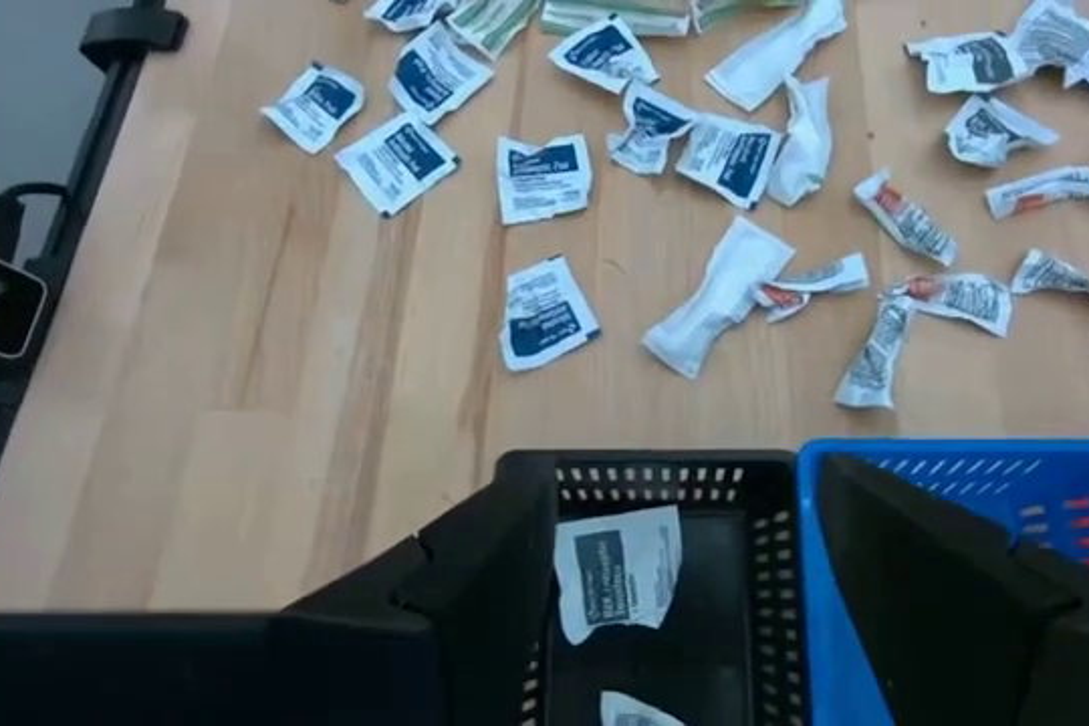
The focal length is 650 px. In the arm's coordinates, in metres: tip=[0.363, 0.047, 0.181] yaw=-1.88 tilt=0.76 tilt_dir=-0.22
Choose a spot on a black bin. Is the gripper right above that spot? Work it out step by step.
Black bin: pixel (678, 529)
Spot straight below the gripper: (680, 573)
Gap right in the picture ≈ 0.001 m
Gap up in the picture ≈ 0.018 m
Picture right, in the arm's axes = (cos(yaw), sin(yaw)) = (cos(-1.88), sin(-1.88)) = (-0.304, -0.953)
Picture up, in the arm's axes = (-sin(yaw), cos(yaw)) = (0.953, -0.304)
Move = gap right × picture right + gap up × picture up = 0.001 × (-0.304, -0.953) + 0.018 × (0.953, -0.304) = (0.017, -0.006) m
Target = tip + move = (0.363, 0.047) + (0.017, -0.006) = (0.380, 0.041) m
Length of the move = √(0.017² + (-0.006)²) = 0.018 m
Lined up (within 0.02 m)? 0.018 < 0.02, so yes
